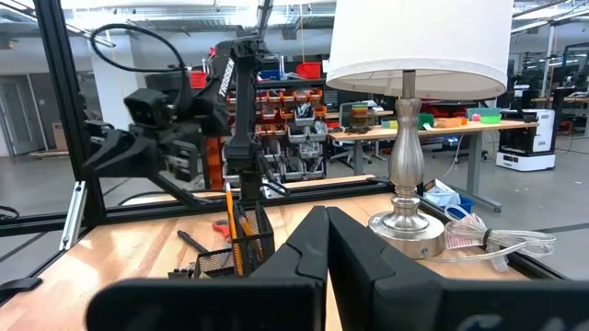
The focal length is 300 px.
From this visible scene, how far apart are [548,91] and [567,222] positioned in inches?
100.55

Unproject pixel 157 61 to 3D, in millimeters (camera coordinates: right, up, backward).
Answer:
(-2246, 1714, -4756)

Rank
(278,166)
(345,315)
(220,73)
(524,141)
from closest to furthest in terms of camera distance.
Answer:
(345,315)
(220,73)
(278,166)
(524,141)

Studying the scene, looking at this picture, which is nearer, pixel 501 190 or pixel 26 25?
pixel 501 190

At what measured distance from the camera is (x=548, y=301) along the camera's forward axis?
0.033m

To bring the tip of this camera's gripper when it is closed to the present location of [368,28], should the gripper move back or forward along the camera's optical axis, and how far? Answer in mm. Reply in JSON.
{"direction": "forward", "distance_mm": 292}

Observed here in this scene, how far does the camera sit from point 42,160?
533.3cm

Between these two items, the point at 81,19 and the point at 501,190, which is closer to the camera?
the point at 501,190

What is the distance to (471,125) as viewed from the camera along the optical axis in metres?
2.603

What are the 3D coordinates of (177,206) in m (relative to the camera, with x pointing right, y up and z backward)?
(-0.288, -0.095, -0.712)

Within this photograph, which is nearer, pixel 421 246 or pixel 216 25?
pixel 421 246

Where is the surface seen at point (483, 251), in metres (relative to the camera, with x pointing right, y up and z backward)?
(0.297, -0.134, -0.466)

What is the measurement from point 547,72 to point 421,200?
519.2 centimetres

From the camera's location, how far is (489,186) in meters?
3.258

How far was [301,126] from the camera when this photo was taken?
229.6 centimetres

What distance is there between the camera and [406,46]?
37.9 cm

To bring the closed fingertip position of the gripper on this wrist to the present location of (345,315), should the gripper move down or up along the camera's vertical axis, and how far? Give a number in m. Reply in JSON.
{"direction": "down", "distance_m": 0.021}

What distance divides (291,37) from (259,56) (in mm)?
4530

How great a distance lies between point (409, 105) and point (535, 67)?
17.697 ft

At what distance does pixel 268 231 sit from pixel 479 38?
0.361 metres

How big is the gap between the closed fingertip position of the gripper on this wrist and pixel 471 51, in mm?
373

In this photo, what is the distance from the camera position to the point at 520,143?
3.557m

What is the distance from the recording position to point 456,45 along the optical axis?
1.208 feet

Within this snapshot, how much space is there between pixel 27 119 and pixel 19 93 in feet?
1.399

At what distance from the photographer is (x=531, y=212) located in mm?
2541

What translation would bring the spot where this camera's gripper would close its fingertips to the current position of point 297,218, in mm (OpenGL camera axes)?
(-8, -94, -540)

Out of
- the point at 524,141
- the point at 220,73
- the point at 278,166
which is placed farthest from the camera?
the point at 524,141
